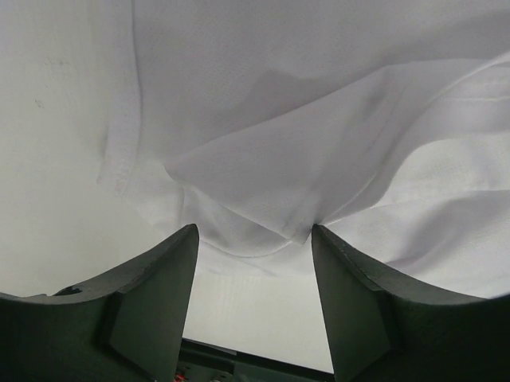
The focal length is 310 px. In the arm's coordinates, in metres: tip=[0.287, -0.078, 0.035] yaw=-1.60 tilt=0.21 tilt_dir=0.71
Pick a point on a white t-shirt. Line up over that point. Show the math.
White t-shirt: pixel (266, 119)
Where the gripper would land: (255, 217)
Gap right in the picture ≈ 0.004 m
Gap up in the picture ≈ 0.048 m
Picture right, in the arm's axes = (cos(yaw), sin(yaw)) = (cos(-1.60), sin(-1.60)) = (-0.029, -1.000)
Picture up, in the arm's axes = (-sin(yaw), cos(yaw)) = (1.000, -0.029)
Move = gap right * picture right + gap up * picture up = 0.004 * (-0.029, -1.000) + 0.048 * (1.000, -0.029) = (0.048, -0.005) m
Target = tip + move = (0.287, -0.078) + (0.048, -0.005) = (0.335, -0.083) m
Length of the move = sqrt(0.048^2 + (-0.005)^2) = 0.048 m
Lined up before the move (within 0.02 m)? 0.048 >= 0.02, so no
